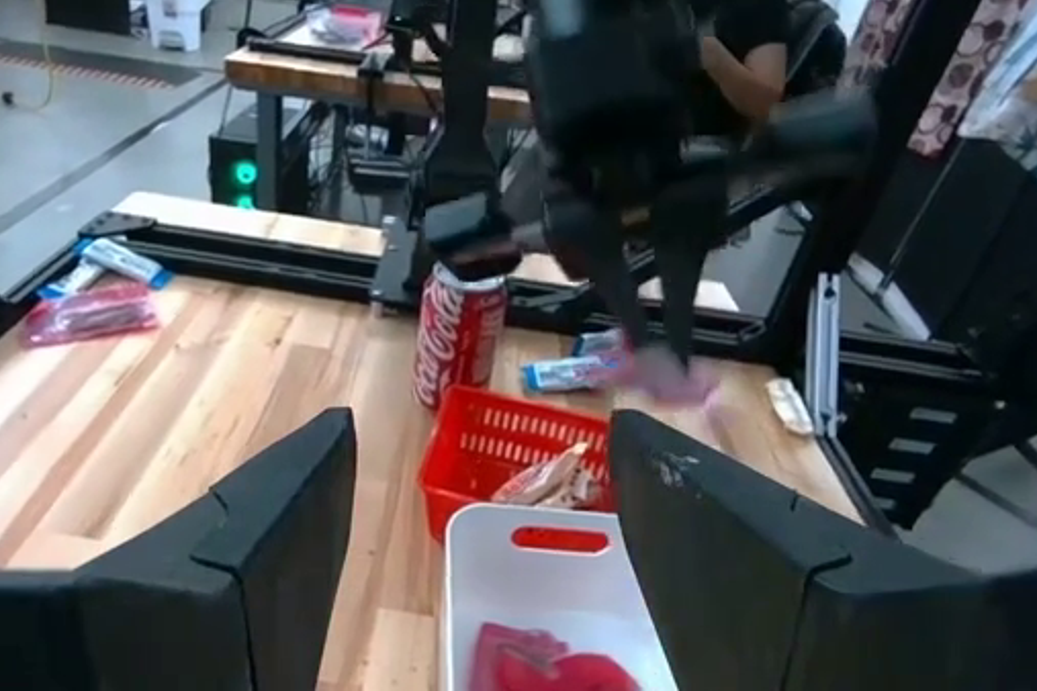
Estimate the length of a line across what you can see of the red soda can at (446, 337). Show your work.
Physical size ≈ 6.1 cm
Opposite edges: (418, 333), (495, 344)
Apparent size = √((495 - 418)² + (344 - 333)²) = 78 px
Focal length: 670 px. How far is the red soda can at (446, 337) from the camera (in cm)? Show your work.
Depth = focal length · physical size / apparent size = 670 · 6.1 / 78 = 52.4 cm
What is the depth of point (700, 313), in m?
0.716
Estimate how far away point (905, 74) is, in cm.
52.6
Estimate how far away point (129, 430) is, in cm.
49.8
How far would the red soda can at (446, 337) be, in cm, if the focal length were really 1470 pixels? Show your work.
Depth = focal length · physical size / apparent size = 1470 · 6.1 / 78 = 115.0 cm
